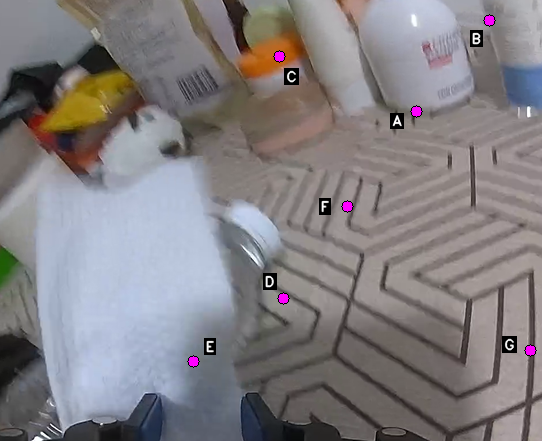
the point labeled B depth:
9 inches
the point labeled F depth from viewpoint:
10 inches
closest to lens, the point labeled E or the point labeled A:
The point labeled E
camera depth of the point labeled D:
9 inches
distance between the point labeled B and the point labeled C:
8 inches
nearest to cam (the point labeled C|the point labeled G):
The point labeled G
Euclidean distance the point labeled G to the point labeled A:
8 inches
